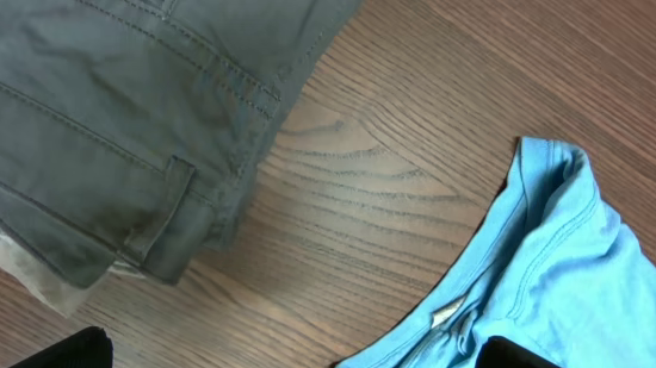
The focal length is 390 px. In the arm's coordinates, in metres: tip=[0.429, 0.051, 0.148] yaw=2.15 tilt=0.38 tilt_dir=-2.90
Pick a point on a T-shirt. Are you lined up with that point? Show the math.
T-shirt: at (554, 285)
Where the gripper would land: (264, 241)
Offset right in the image ~ 0.191 m
Offset up in the image ~ -0.029 m
Image right, in the arm's axes = (cos(yaw), sin(yaw)) = (cos(2.15), sin(2.15)) = (-0.547, 0.837)
Image up, in the arm's axes = (-sin(yaw), cos(yaw)) = (-0.837, -0.547)
Move = offset right * image right + offset up * image up = 0.191 * (-0.547, 0.837) + (-0.029) * (-0.837, -0.547) = (-0.080, 0.176) m
New position = tip + move = (0.429, 0.051) + (-0.080, 0.176) = (0.349, 0.227) m
Length of the move = sqrt((-0.080)**2 + 0.176**2) = 0.193 m
Lined up (within 0.02 m)? 0.193 >= 0.02, so no
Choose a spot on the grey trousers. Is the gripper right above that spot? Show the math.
Grey trousers: at (103, 104)
Where the gripper would land: (264, 241)
Offset right in the image ~ -0.067 m
Offset up in the image ~ 0.070 m
Image right, in the arm's axes = (cos(yaw), sin(yaw)) = (cos(2.15), sin(2.15)) = (-0.547, 0.837)
Image up, in the arm's axes = (-sin(yaw), cos(yaw)) = (-0.837, -0.547)
Move = offset right * image right + offset up * image up = -0.067 * (-0.547, 0.837) + 0.070 * (-0.837, -0.547) = (-0.022, -0.094) m
New position = tip + move = (0.429, 0.051) + (-0.022, -0.094) = (0.407, -0.043) m
Length of the move = sqrt((-0.022)**2 + (-0.094)**2) = 0.097 m
Lined up (within 0.02 m)? 0.097 >= 0.02, so no
